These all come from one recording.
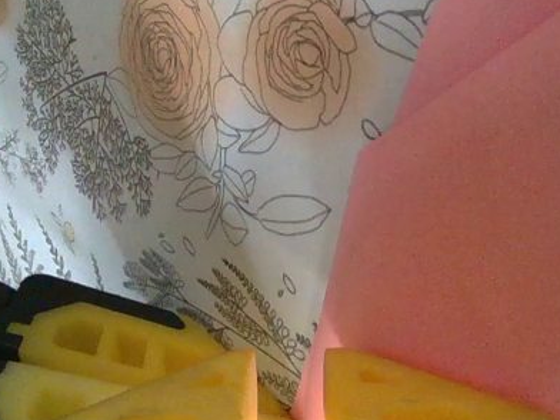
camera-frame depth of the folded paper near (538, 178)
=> About 0.07 m.
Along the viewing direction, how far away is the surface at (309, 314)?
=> About 0.12 m.
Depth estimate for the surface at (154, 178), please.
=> About 0.15 m.
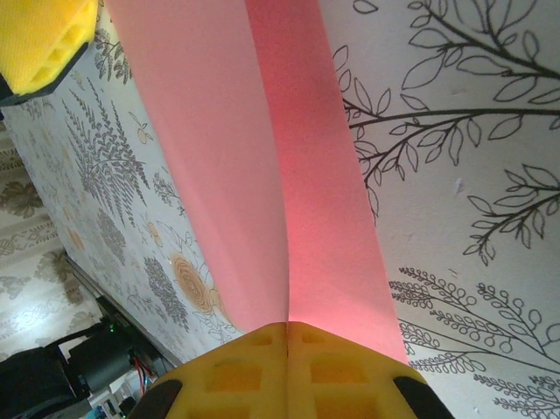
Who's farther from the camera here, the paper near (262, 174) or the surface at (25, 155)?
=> The surface at (25, 155).
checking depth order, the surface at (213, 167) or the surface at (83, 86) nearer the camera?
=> The surface at (213, 167).
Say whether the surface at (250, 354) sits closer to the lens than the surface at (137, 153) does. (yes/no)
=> Yes.
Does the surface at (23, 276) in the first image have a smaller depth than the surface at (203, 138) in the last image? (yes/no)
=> No.
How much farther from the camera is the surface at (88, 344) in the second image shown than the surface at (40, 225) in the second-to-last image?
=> 0.19 m.
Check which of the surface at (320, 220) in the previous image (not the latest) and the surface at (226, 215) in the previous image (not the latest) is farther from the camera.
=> The surface at (226, 215) in the previous image (not the latest).
